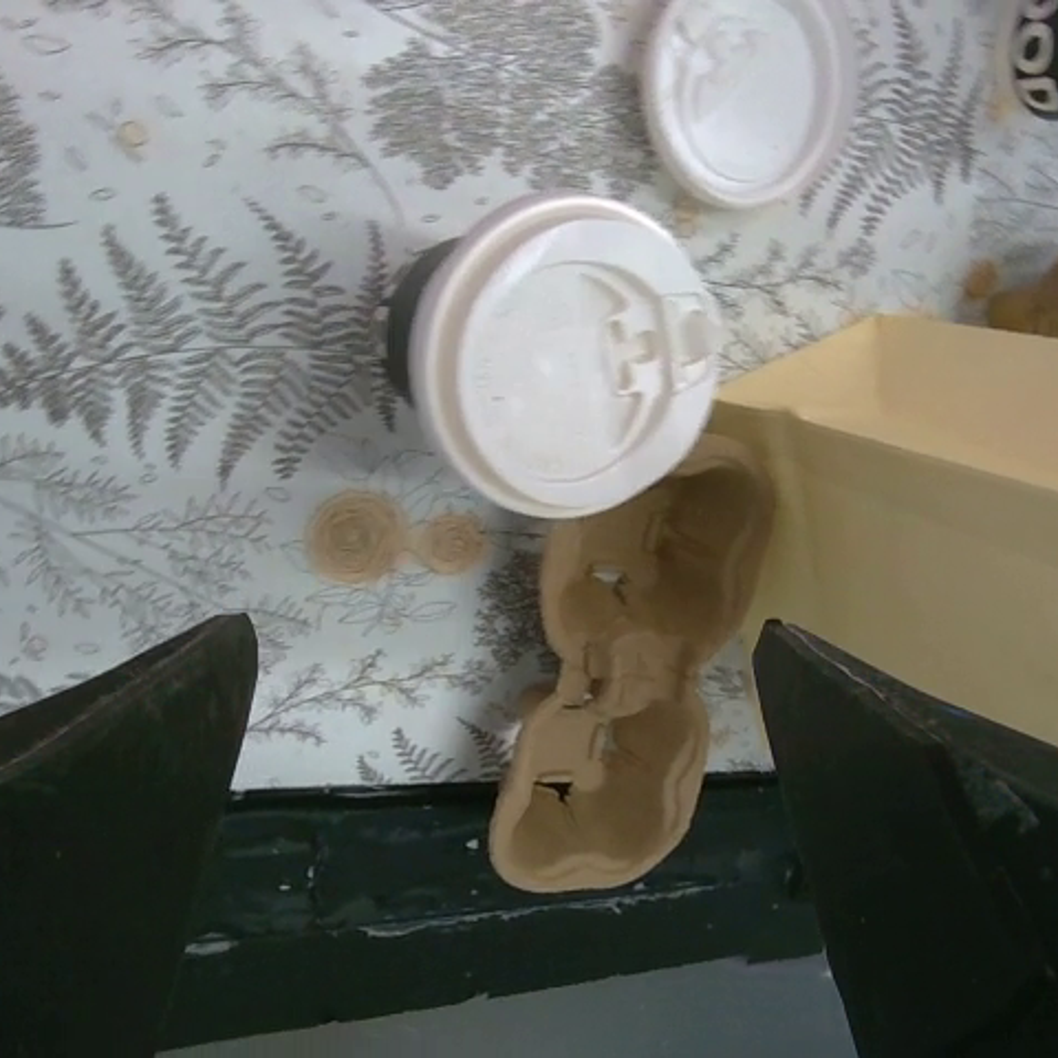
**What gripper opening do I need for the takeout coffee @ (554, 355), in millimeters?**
86 mm

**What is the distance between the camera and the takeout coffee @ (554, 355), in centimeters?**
23.0 cm

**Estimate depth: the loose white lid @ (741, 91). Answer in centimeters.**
34.0 cm

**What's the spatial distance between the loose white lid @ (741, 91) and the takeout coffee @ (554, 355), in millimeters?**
187 mm

